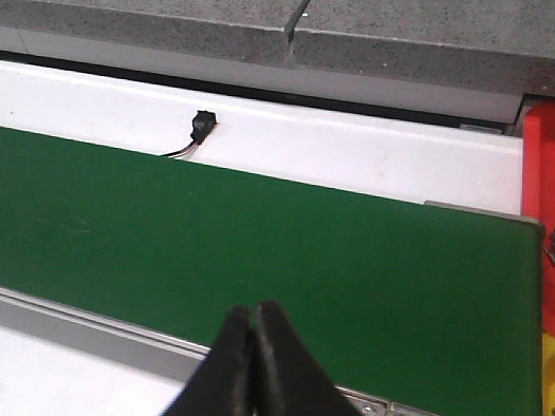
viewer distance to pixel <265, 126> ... 21.9 inches
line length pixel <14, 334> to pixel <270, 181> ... 9.3 inches
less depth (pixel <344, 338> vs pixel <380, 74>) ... pixel <344, 338>
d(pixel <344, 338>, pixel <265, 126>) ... 11.7 inches
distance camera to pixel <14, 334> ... 16.0 inches
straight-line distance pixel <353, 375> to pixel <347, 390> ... 0.4 inches
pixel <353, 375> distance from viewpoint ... 11.8 inches
